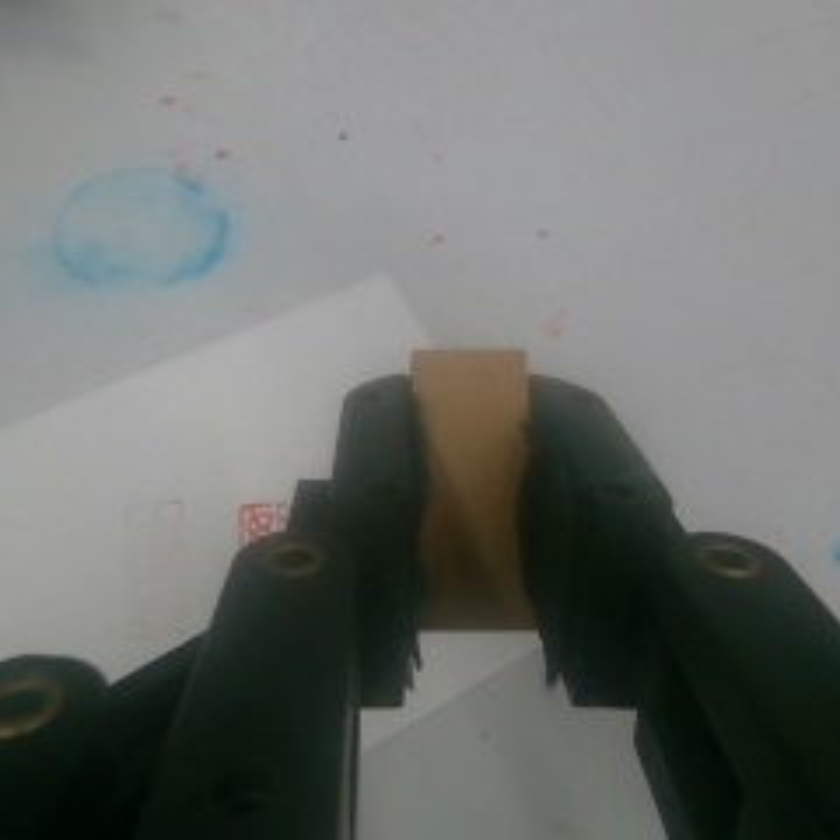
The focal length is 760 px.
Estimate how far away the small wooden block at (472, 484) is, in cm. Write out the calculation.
Real size ~ 3.5 cm
Edge pixels: (469, 350), (477, 626)
Size in pixels = sqrt((477 - 469)**2 + (626 - 350)**2) = 276 px
Distance from the camera = focal length * real size / size in pixels = 760 * 3.5 / 276 = 9.6 cm
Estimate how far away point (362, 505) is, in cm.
7.7
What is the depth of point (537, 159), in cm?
24.5
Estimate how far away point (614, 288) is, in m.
0.223
